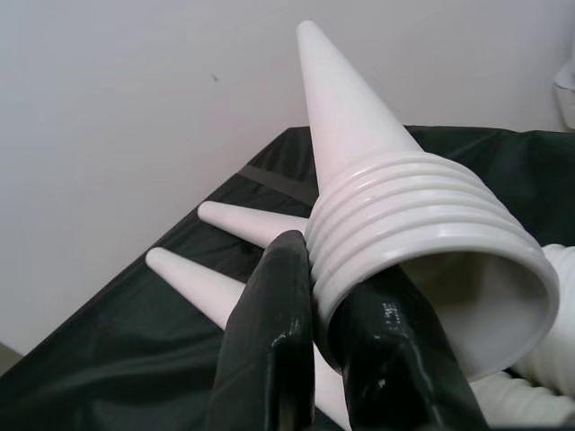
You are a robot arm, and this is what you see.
Q1. How far back from the lens is point (300,233)? Roughly is fine.
A1. 8 centimetres

Q2. How far back from the lens is point (345,333)? Roughly is fine.
A2. 6 centimetres

Q3. How far back from the lens is point (393,208)? Roughly is fine.
A3. 6 centimetres

Q4. How far back from the lens is point (293,291)? Roughly is fine.
A4. 6 centimetres

Q5. How far back from the lens is point (392,126)? Roughly is fine.
A5. 11 centimetres

